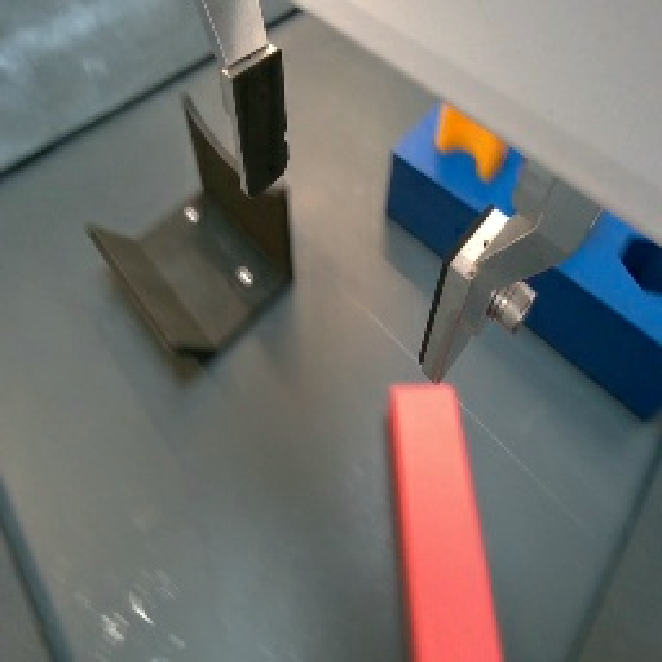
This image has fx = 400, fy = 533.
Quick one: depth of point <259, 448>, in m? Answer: The depth is 0.265 meters.
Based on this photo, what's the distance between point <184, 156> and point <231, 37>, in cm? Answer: roughly 29.9 centimeters
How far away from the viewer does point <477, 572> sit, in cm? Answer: It's about 20.7 centimeters away.
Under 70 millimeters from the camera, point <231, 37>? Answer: No
